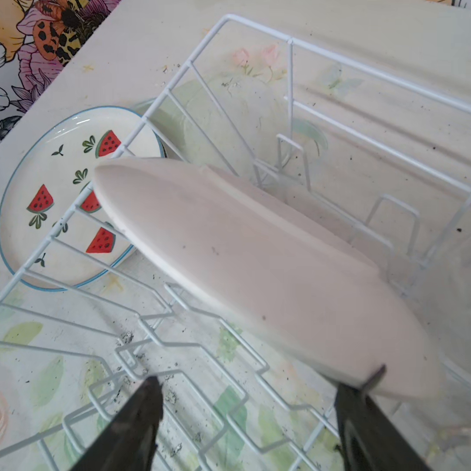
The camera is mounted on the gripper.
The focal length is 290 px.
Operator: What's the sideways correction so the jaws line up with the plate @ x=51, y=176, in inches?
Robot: Left by 9.1 inches
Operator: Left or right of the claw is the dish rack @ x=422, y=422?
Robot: Right
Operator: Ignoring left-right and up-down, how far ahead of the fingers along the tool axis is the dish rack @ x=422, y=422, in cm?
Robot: Approximately 6.2 centimeters
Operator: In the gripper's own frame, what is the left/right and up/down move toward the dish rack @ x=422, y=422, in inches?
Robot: Right by 4.9 inches and down by 4.7 inches
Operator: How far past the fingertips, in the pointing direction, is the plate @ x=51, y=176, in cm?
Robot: Approximately 28.0 centimeters
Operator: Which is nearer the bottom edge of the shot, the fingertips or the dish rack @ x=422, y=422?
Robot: The dish rack @ x=422, y=422
